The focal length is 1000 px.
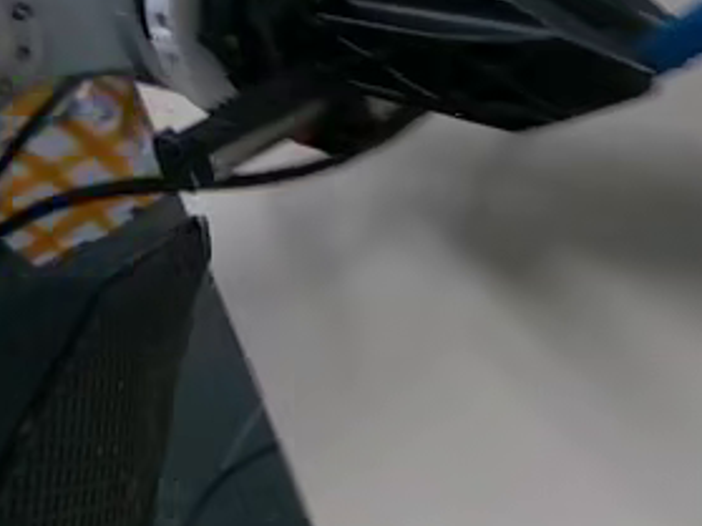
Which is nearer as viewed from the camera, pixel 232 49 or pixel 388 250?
pixel 232 49

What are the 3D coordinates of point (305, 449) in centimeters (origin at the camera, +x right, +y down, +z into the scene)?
(-1.3, 5.5, 30.5)

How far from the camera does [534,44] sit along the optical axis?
0.173 metres

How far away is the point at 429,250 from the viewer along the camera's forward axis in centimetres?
31.5

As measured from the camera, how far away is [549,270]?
27.7 cm

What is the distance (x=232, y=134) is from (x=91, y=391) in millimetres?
134

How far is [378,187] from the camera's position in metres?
0.350

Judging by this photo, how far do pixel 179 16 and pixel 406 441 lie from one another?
0.131 metres

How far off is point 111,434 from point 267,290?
280 mm

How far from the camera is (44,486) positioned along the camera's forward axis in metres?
0.068

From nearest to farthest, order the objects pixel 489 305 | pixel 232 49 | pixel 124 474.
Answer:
1. pixel 124 474
2. pixel 232 49
3. pixel 489 305

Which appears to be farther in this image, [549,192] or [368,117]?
[549,192]

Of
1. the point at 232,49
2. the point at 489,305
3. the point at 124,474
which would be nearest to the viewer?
the point at 124,474

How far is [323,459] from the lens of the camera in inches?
11.72

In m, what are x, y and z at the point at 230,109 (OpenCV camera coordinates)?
(-0.025, -0.032, 0.207)

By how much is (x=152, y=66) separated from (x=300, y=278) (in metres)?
0.107

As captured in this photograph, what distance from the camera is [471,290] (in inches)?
11.56

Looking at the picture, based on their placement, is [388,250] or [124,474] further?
[388,250]

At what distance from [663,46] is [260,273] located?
0.222 m

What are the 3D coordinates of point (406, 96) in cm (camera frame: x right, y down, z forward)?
(1.2, -3.5, 20.8)

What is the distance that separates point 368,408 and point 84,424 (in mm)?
225

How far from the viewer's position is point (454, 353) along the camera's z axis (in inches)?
11.21

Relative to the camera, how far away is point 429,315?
30.0cm
